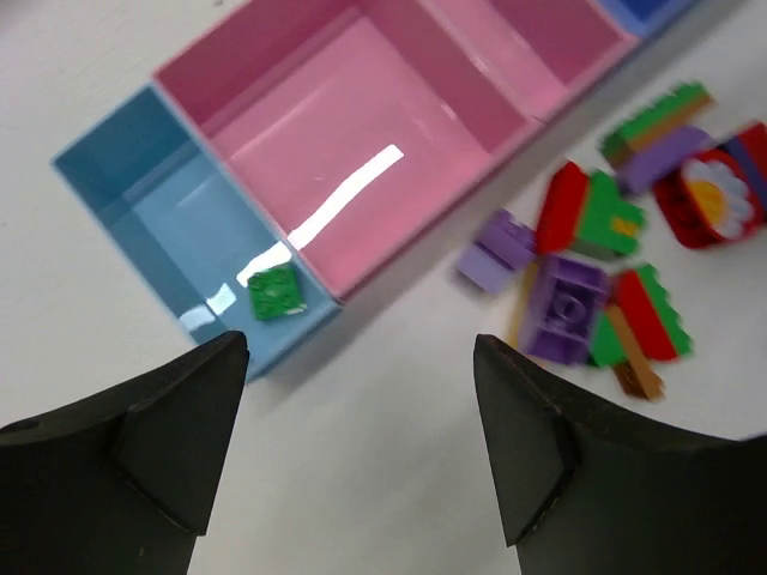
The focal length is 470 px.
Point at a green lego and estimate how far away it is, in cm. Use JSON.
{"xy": [277, 294], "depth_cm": 30.6}
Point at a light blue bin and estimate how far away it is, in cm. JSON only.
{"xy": [145, 168], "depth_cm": 32.2}
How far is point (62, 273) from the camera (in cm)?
33.0
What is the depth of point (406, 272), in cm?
32.7
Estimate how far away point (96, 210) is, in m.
0.26
